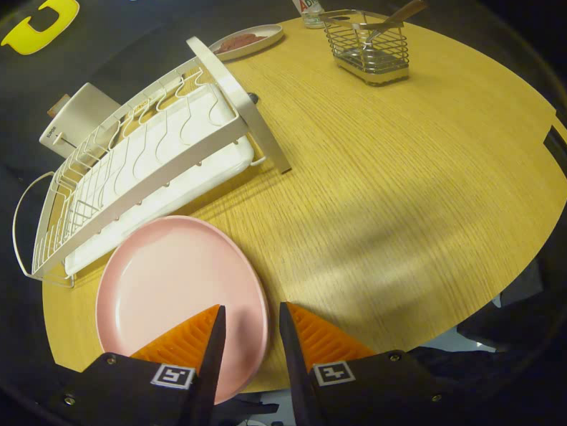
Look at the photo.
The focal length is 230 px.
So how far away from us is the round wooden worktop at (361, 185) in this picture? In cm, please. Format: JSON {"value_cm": 17.2}
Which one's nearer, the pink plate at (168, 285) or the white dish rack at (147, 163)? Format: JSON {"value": "pink plate"}
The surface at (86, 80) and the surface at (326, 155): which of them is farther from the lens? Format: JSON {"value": "surface at (86, 80)"}
